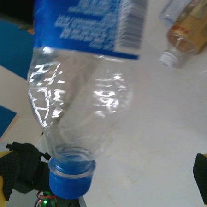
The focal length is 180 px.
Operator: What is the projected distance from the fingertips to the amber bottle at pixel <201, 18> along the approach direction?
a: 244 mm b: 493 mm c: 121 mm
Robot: a: 244 mm
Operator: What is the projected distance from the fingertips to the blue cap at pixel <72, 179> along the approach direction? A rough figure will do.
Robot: 11 mm
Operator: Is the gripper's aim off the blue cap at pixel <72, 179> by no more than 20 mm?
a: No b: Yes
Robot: a: No
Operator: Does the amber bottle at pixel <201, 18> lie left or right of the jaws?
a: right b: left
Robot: a: right
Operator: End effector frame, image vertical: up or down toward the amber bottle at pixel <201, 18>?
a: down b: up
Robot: b: up
